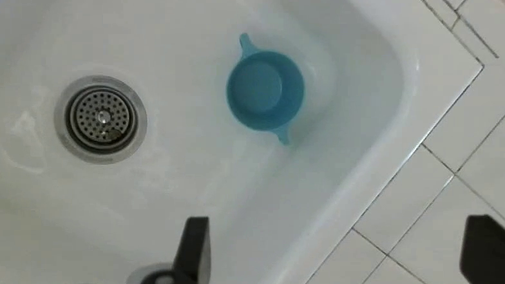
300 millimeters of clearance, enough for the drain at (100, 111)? yes
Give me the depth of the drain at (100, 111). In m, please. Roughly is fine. ~0.61 meters
